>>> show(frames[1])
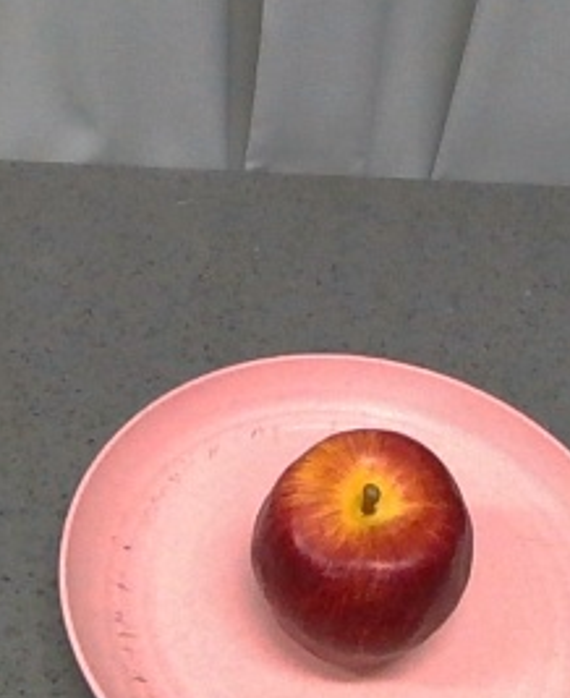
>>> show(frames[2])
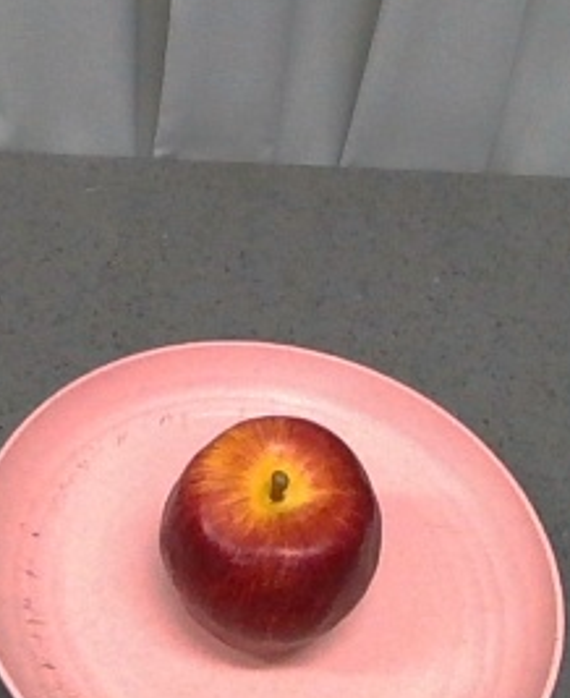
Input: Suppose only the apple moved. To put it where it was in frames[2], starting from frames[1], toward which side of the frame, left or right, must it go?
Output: left
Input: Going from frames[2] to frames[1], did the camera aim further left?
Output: yes
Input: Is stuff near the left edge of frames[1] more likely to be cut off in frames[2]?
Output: yes
